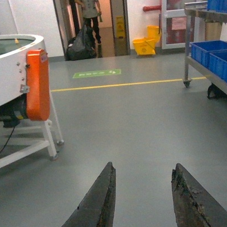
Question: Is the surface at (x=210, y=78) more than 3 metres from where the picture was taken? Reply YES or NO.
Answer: NO

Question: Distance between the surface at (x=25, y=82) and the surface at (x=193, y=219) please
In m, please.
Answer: 1.435 metres

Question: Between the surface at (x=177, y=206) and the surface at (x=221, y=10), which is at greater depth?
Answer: the surface at (x=221, y=10)

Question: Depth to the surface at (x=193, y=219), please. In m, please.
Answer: 0.068 metres

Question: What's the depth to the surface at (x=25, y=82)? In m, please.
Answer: 1.373 metres

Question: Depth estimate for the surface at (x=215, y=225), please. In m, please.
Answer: 0.063 metres

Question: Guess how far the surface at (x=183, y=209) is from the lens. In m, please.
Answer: 0.077 metres

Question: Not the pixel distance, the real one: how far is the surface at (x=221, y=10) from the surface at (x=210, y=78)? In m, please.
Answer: 0.624 metres

